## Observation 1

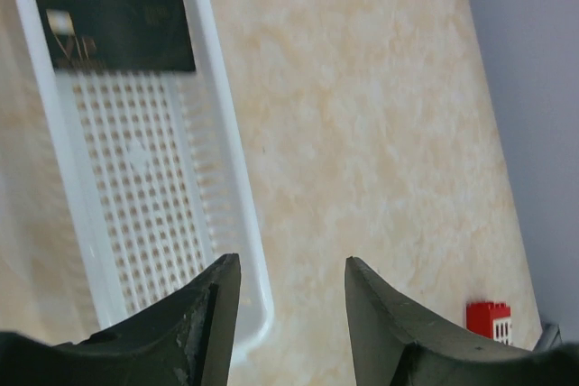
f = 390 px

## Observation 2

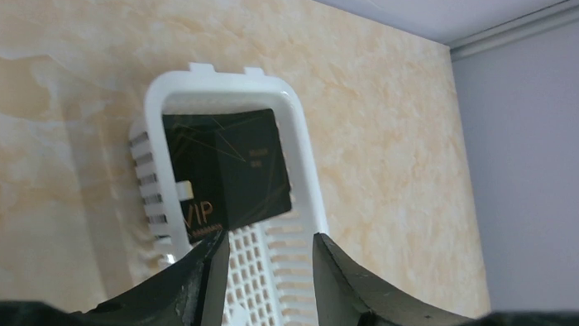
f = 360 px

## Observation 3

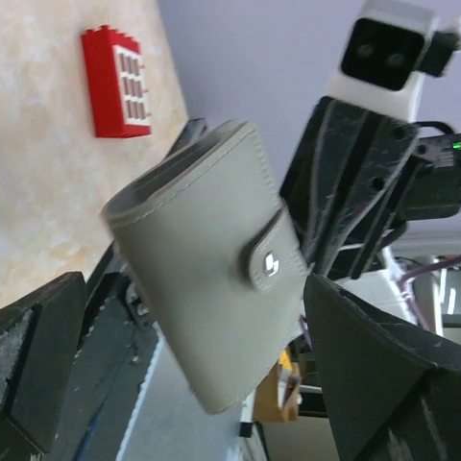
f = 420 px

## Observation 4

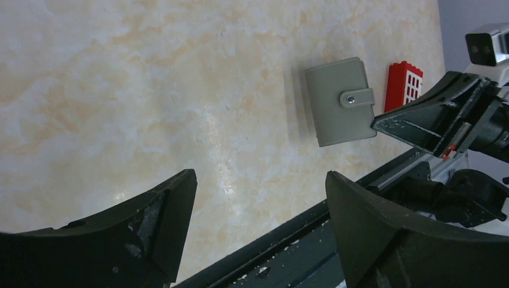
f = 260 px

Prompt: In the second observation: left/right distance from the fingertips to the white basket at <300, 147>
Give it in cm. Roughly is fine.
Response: right: 2 centimeters

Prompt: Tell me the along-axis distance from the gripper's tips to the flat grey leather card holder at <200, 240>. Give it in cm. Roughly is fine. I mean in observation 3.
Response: 1 centimeter

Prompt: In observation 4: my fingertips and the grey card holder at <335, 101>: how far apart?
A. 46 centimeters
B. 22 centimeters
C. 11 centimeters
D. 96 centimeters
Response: B.

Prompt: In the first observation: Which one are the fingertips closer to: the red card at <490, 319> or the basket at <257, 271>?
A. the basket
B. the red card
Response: A.

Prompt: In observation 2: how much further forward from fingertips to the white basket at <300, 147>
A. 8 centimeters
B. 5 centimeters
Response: A.

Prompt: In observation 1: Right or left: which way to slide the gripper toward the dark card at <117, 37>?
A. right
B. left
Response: B.

